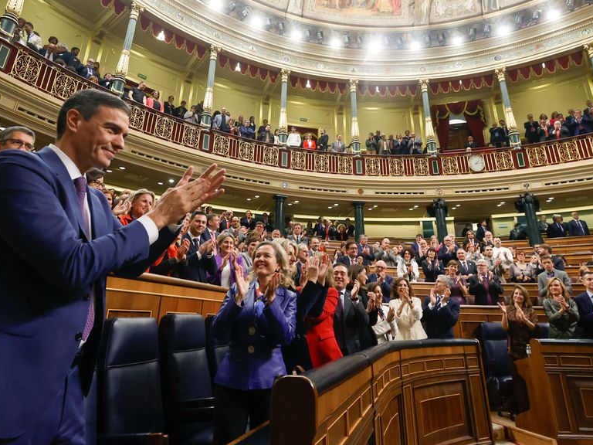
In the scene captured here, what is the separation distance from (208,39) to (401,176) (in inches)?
286

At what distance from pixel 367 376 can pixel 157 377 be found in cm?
106

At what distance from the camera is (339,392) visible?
3.70 ft

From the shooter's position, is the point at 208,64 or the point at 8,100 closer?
the point at 8,100

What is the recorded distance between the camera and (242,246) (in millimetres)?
4895

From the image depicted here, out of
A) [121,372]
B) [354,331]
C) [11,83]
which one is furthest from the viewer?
[11,83]

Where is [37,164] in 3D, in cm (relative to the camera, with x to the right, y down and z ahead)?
(-58, -13, 76)

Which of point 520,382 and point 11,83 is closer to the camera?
point 520,382

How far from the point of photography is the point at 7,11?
20.1ft

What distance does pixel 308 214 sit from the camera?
1264 cm

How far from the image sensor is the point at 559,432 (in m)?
3.19

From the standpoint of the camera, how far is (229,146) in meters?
9.79

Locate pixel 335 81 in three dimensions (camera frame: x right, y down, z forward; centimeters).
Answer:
(133, -496, 1275)

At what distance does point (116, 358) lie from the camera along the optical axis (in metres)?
1.63

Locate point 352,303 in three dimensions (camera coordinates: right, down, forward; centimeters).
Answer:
(43, 64, 289)

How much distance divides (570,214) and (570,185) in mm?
2101

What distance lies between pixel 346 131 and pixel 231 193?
595 cm

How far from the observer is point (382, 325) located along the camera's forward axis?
3.55 metres

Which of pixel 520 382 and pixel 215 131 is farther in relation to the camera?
pixel 215 131

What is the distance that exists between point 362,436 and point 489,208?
1273 centimetres

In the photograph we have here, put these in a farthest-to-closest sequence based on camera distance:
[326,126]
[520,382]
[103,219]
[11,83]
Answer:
[326,126]
[11,83]
[520,382]
[103,219]

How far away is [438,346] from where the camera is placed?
270 cm

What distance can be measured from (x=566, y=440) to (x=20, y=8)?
9924 mm
